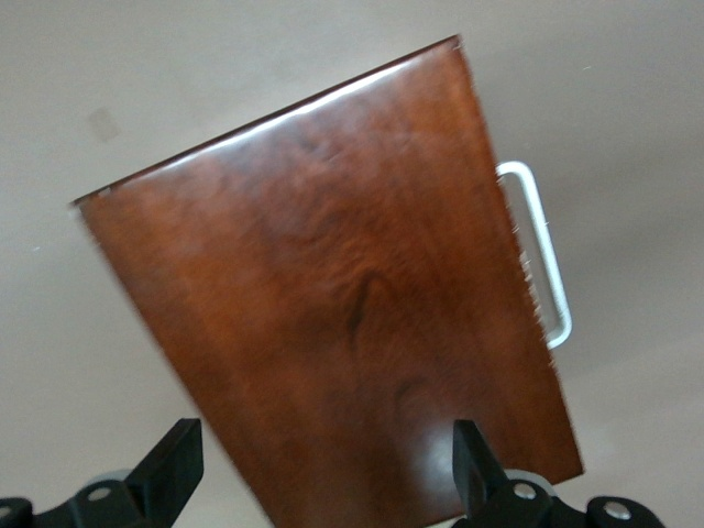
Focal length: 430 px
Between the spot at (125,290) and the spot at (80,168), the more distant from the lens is the spot at (80,168).
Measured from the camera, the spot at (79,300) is 0.503 meters away.
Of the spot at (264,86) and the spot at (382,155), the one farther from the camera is the spot at (264,86).
